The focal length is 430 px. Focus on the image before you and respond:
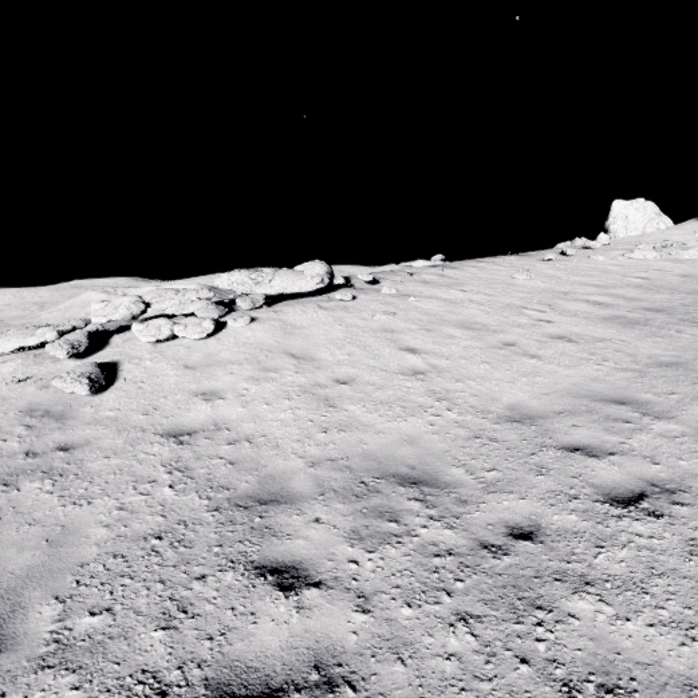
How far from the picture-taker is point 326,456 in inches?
231

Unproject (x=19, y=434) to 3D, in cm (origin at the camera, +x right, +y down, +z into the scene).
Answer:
(-467, 122, 653)

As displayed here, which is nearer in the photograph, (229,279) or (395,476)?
(395,476)

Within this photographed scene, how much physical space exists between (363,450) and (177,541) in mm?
2505

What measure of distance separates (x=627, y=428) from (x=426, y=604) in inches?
172

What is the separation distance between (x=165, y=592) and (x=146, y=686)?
0.80 metres

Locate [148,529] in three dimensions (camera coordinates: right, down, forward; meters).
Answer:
(-2.01, 1.83, 4.56)

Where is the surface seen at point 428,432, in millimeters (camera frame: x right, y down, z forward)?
(1199, 1243, 6377)

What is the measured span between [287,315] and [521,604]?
341 inches

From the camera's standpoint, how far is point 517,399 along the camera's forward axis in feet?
23.8

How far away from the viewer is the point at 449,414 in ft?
22.4

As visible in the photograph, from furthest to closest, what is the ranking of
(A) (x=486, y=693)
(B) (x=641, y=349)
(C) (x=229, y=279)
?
(C) (x=229, y=279)
(B) (x=641, y=349)
(A) (x=486, y=693)

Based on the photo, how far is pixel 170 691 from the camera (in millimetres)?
2984

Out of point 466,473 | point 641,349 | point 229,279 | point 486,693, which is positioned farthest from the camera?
point 229,279

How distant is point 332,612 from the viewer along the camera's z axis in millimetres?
3501

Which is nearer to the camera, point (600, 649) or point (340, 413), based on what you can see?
point (600, 649)

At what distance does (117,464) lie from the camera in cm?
576

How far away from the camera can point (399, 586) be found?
3.72 meters

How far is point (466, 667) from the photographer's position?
9.88 feet

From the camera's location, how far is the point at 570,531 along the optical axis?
4.17 meters

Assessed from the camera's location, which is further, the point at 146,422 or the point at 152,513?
the point at 146,422

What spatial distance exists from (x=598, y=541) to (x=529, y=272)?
13083 millimetres

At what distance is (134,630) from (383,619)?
1.89 meters
